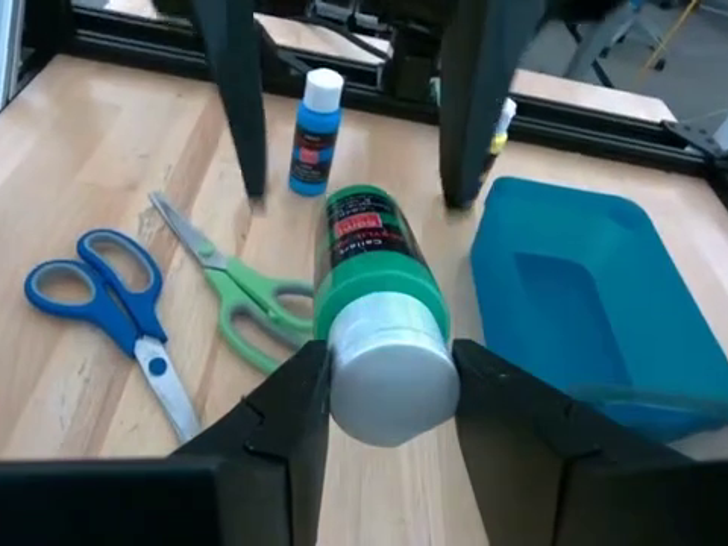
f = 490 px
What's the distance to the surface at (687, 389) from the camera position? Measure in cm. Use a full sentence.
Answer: The surface at (687, 389) is at a depth of 32 cm.
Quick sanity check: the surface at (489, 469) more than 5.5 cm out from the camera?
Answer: yes
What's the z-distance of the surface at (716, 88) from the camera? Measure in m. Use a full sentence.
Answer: The distance between the lens and the surface at (716, 88) is 2.90 m.
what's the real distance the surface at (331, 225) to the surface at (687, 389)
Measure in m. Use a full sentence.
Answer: The Euclidean distance from the surface at (331, 225) to the surface at (687, 389) measures 0.29 m.
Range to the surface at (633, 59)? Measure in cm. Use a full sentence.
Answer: From the lens, the surface at (633, 59) is about 294 cm away.
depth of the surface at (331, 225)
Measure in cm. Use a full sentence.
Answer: From where the picture was taken, the surface at (331, 225) is about 15 cm away.
